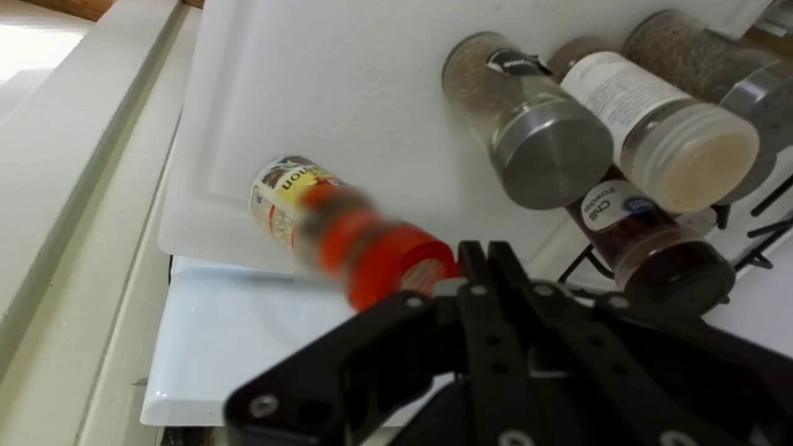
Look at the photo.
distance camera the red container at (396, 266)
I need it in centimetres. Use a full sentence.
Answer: From the lens, the red container at (396, 266) is about 16.7 cm away.
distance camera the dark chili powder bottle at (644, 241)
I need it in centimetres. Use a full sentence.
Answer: From the lens, the dark chili powder bottle at (644, 241) is about 23.3 cm away.
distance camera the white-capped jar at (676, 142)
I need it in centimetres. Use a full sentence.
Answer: From the lens, the white-capped jar at (676, 142) is about 17.8 cm away.
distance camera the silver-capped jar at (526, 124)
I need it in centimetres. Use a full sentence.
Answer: From the lens, the silver-capped jar at (526, 124) is about 16.9 cm away.
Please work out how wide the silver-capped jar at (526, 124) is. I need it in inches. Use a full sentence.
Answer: The silver-capped jar at (526, 124) measures 1.5 in across.
